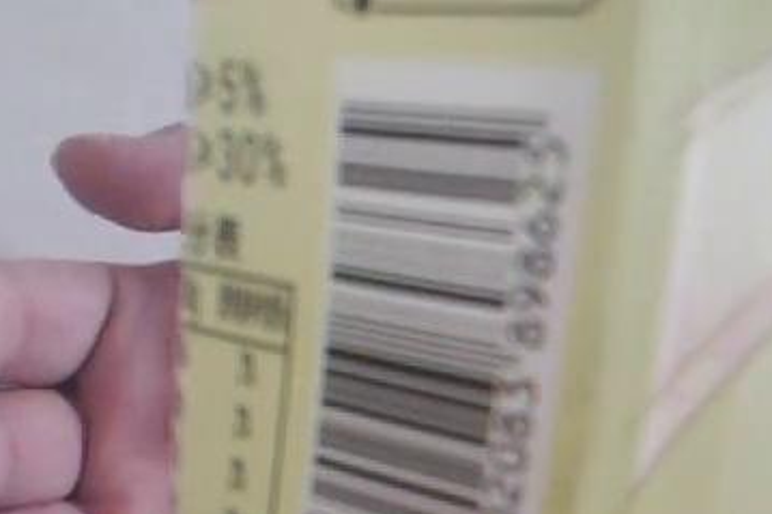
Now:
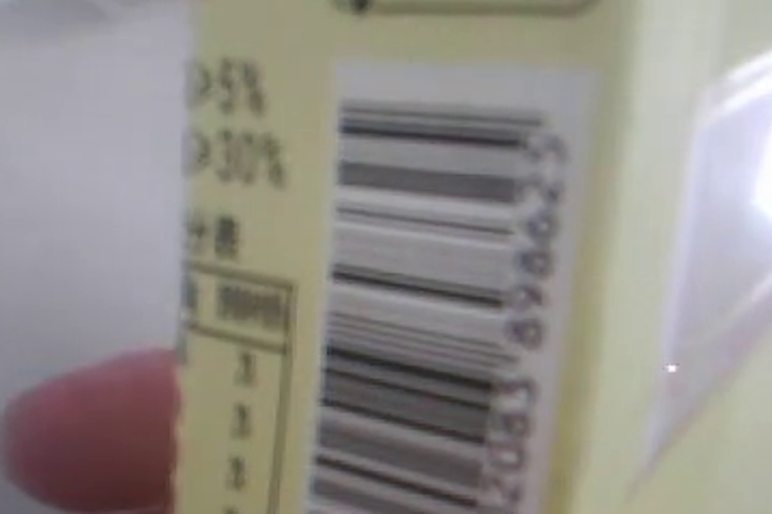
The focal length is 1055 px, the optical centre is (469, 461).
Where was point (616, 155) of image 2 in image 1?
moved
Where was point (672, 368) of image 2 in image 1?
moved
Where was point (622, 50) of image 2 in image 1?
moved
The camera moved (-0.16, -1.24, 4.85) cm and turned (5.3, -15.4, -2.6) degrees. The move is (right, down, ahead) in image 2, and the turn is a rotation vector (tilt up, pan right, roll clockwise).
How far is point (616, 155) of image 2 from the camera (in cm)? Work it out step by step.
Same point in image 1: it moved, so can't triangulate
Depth ≈ 6.1 cm
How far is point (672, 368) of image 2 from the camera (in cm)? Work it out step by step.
Same point in image 1: it moved, so can't triangulate
Depth ≈ 6.6 cm
